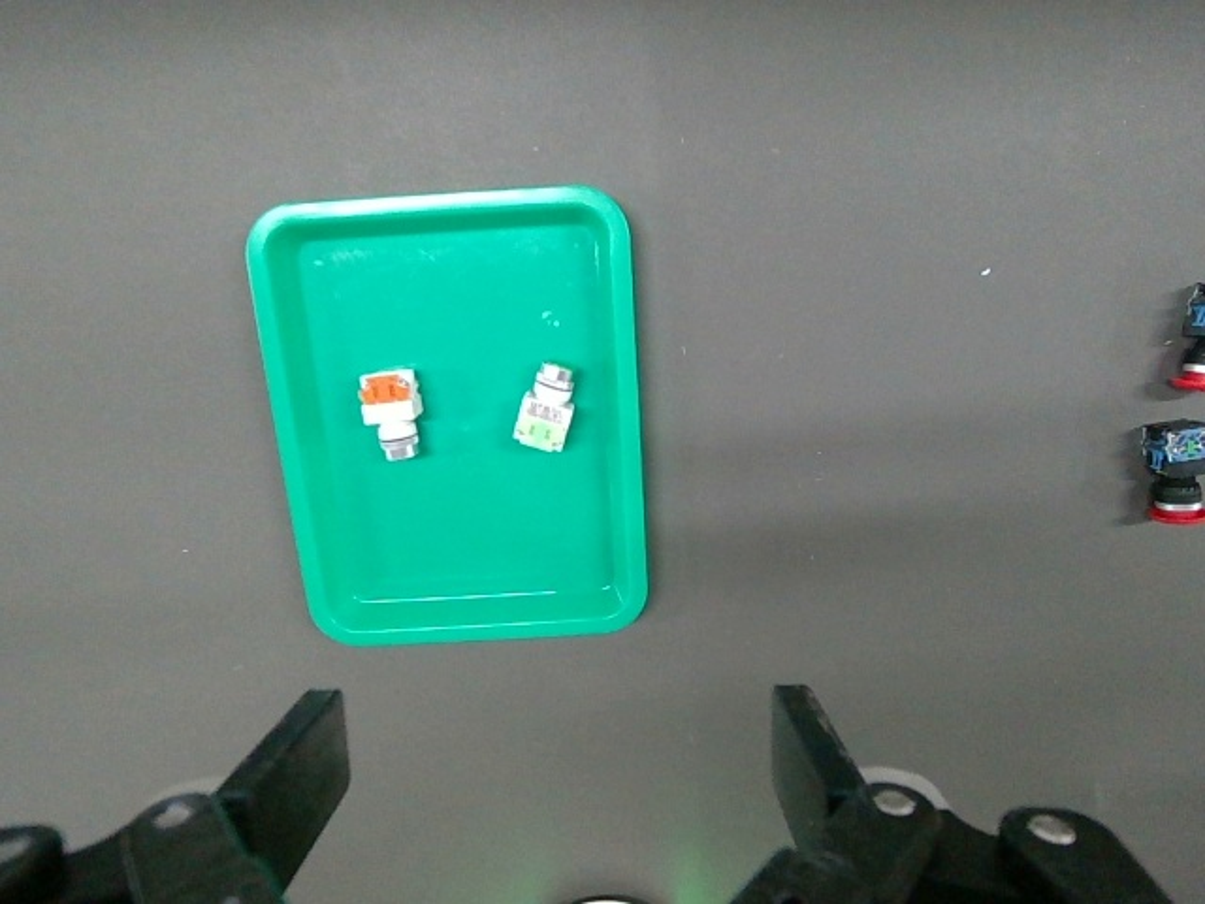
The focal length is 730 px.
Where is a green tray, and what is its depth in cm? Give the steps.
Pixel: (482, 537)
Endpoints: (435, 196), (464, 638)
Size in the image = √((464 − 435)² + (638 − 196)²) = 443 px
Actual size ≈ 32.9 cm
Depth = focal length × actual size / size in the image = 730 × 32.9 / 443 = 54.2 cm
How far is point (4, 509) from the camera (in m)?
0.572
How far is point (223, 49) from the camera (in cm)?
49.0
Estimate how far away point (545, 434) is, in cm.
52.9
